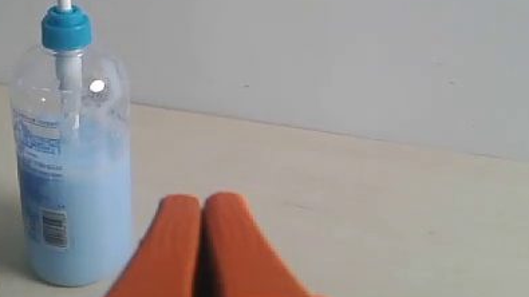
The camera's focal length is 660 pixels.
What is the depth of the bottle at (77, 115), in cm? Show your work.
True size ≈ 8.2 cm
Edges: (14, 122), (127, 111)
Size in the image = √((127 − 14)² + (122 − 111)²) = 114 px
Distance from the camera = focal length × true size ÷ size in the image = 660 × 8.2 ÷ 114 = 47.5 cm
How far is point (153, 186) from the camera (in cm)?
64.6
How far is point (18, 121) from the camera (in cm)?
47.8
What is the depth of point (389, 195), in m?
0.640
